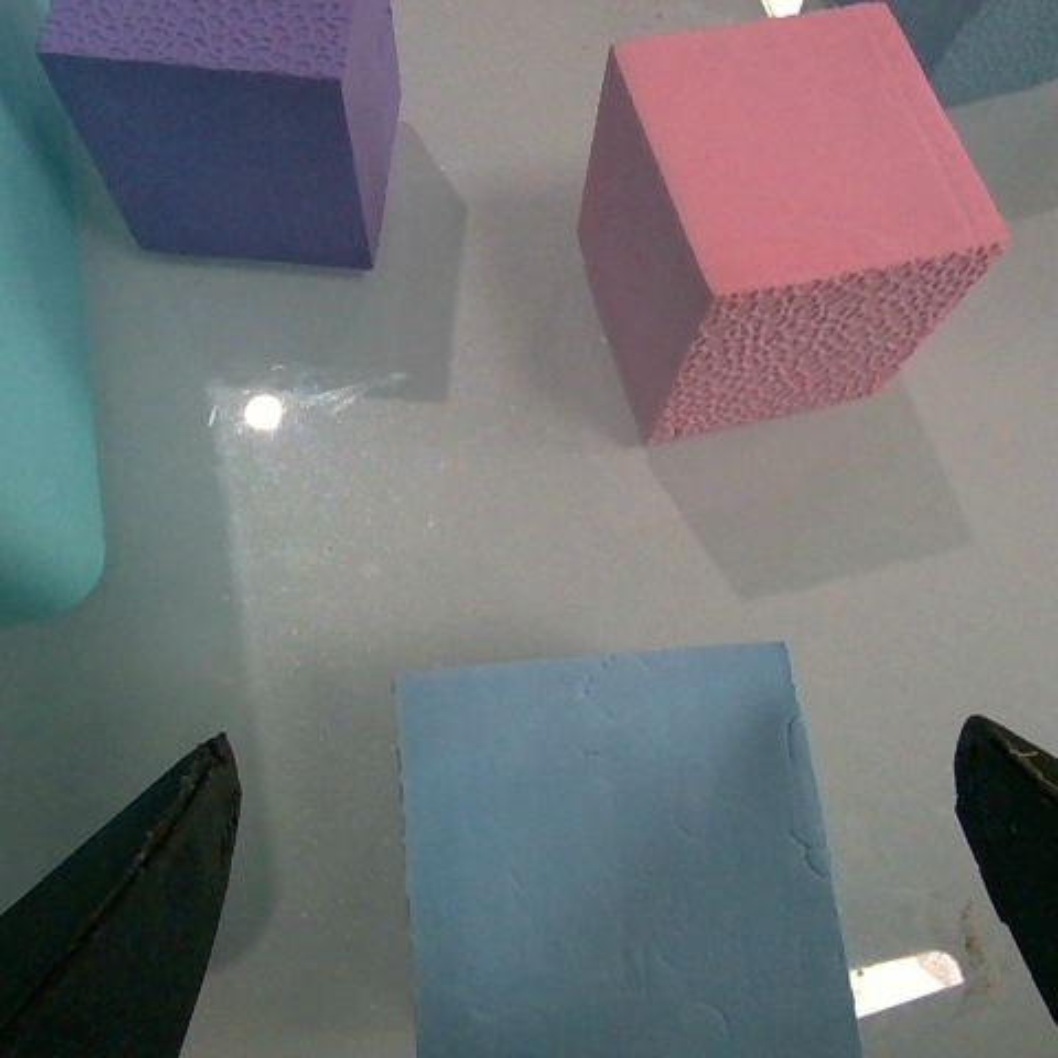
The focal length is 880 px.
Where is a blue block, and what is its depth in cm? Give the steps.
Position in the image: (618, 880)
Edge pixels: (409, 877), (825, 848)
Size in the image = sqrt((825 - 409)^2 + (877 - 848)^2) = 417 px
Actual size: about 5.6 cm
Depth = focal length * actual size / size in the image = 880 * 5.6 / 417 = 11.8 cm
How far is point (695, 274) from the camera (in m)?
0.16
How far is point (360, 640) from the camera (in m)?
0.19
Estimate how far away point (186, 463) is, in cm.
20.7
